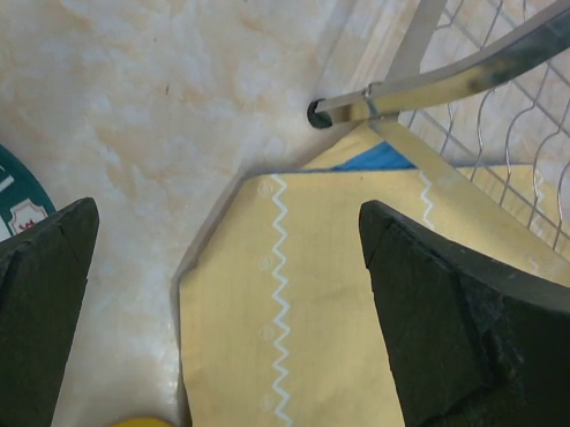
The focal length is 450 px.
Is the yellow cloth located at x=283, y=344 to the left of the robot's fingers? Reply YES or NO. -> NO
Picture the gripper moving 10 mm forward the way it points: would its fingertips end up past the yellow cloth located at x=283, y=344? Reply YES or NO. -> NO
